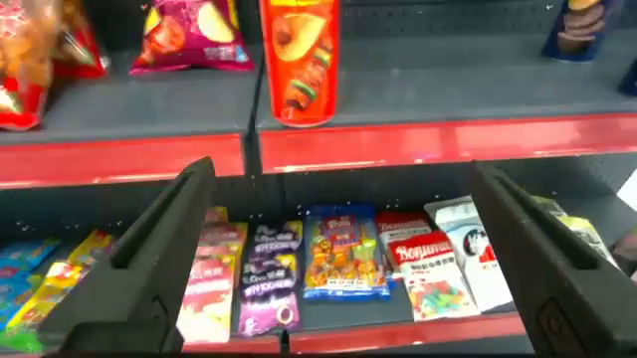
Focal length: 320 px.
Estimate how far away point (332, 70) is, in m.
0.29
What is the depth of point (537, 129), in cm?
32.3
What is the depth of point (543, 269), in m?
0.08
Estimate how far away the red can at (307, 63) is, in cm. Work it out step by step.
Physical size: about 6.3 cm
Endpoints: (267, 63), (337, 63)
Size in the image = 337 - 267 = 70 px
Distance from the camera = focal length * physical size / size in the image = 320 * 6.3 / 70 = 28.8 cm
